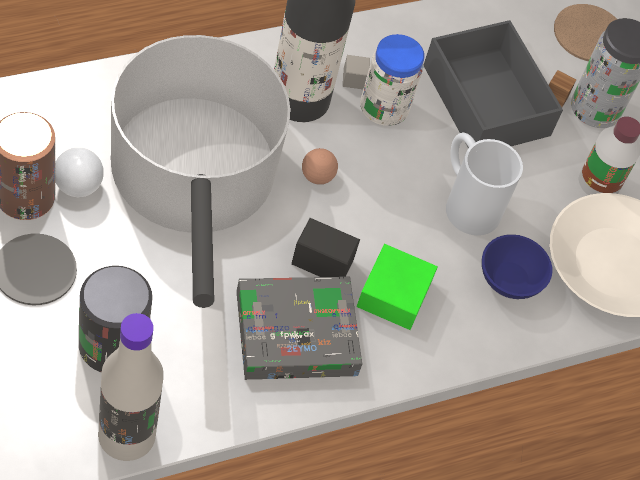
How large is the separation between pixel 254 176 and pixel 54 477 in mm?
392

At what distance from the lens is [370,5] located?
2953 millimetres

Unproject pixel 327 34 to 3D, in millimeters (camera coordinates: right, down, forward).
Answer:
(8, -232, 1694)

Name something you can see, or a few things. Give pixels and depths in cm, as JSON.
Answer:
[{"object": "bottle", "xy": [130, 392], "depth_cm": 143.6}]

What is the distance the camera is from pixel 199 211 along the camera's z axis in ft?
5.214

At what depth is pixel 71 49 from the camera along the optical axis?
9.134 ft

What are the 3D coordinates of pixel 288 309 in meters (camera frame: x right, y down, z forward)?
(-0.035, 0.076, 1.650)

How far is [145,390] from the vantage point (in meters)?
1.440

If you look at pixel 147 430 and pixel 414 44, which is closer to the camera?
pixel 147 430

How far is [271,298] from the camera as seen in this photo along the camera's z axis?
1.654 metres

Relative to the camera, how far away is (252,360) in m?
1.609

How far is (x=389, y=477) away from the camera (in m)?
2.414

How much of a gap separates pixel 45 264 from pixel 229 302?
0.682 ft

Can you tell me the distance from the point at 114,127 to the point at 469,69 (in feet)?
1.627

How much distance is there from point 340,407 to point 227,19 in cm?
140.3

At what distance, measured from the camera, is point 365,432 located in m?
2.450

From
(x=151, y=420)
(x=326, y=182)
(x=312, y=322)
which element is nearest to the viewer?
(x=151, y=420)
